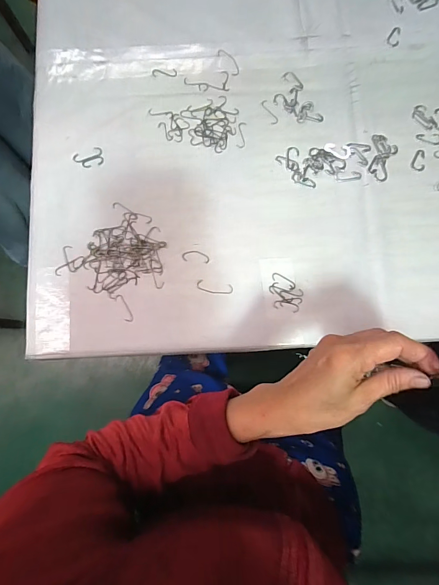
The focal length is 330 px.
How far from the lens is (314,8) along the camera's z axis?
520 mm

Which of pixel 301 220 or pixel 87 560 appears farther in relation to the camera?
pixel 301 220

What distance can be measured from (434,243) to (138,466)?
1.511ft

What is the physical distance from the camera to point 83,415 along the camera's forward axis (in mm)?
1233

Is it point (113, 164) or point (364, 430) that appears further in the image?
point (364, 430)

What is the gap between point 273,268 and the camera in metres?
0.466

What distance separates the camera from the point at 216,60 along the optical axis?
51.1 centimetres

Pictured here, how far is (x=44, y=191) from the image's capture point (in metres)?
0.484

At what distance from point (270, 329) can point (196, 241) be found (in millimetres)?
160

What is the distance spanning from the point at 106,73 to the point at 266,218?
339 millimetres

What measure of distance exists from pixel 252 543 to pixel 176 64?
0.606m

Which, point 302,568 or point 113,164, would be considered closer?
point 302,568

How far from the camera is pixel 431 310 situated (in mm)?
452

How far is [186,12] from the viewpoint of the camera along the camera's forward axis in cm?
53.3

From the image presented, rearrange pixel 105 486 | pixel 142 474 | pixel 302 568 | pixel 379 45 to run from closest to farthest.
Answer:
pixel 302 568 → pixel 105 486 → pixel 142 474 → pixel 379 45

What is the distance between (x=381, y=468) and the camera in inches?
47.97

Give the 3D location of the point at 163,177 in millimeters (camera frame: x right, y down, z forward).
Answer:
(-83, -170, 489)

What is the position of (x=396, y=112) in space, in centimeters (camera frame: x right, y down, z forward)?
(26.2, -26.8, 49.9)

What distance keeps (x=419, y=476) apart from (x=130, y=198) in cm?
134.5

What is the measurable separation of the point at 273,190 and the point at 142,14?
1.201ft

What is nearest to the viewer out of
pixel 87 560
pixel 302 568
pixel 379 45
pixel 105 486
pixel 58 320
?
pixel 87 560

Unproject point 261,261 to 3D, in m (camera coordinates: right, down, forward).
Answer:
(0.058, -0.044, 0.465)

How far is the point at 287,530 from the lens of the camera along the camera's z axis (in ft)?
0.881
